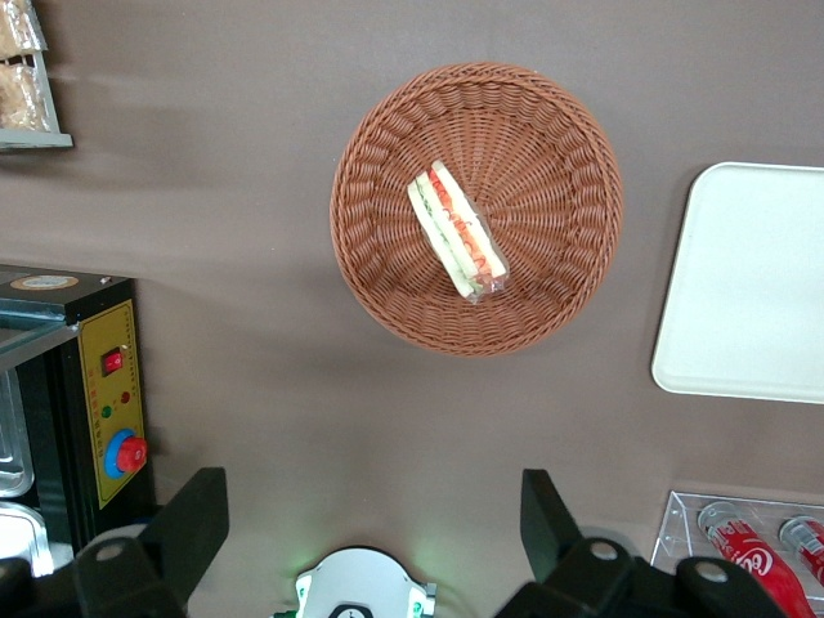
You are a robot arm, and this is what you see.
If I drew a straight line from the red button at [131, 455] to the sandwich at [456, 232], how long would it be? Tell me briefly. They're about 18.4 inches apart.
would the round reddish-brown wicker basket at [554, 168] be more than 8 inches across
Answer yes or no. Yes.
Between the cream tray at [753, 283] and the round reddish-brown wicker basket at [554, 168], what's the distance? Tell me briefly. ~10.5 inches
